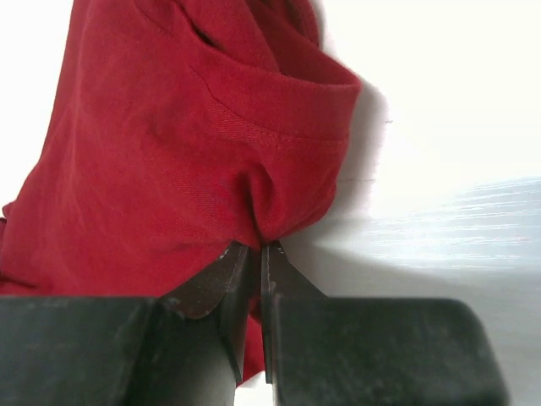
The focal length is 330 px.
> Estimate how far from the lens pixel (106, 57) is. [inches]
Its depth is about 7 in.
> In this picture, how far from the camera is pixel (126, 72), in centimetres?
I'd say 16 cm.
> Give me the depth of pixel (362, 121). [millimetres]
It's about 130 mm away.
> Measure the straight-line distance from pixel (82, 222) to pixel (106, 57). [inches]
Best guess: 5 in.
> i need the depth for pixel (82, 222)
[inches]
Roughly 9 in from the viewpoint.
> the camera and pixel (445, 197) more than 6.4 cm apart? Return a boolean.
True
